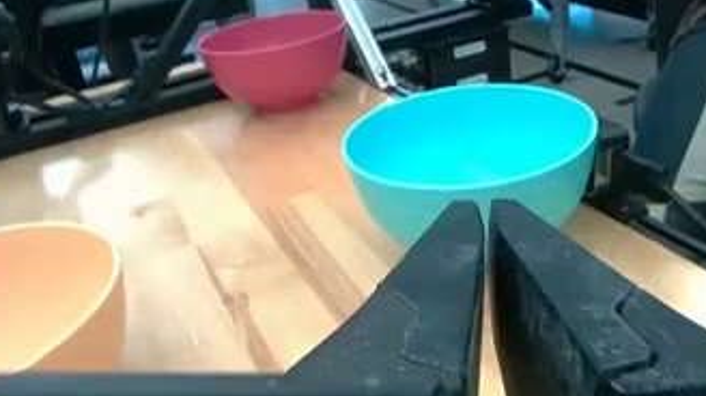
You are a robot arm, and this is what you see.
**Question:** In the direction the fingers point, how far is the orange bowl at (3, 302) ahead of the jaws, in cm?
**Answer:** I'd say 20.3 centimetres.

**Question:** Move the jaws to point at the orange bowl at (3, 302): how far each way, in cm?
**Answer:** Move the gripper 22.8 centimetres to the left and 15.4 centimetres down.

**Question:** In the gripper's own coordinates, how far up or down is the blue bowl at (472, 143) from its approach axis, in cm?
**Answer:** For the arm to point straight at the blue bowl at (472, 143), its up/down shift in gripper coordinates is 12.2 centimetres down.

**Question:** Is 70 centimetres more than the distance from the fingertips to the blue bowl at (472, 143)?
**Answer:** Yes.

